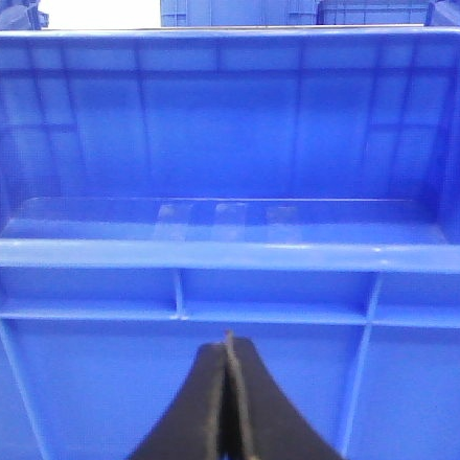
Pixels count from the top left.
gap fingertips the box at (199,256) - 6.0 centimetres
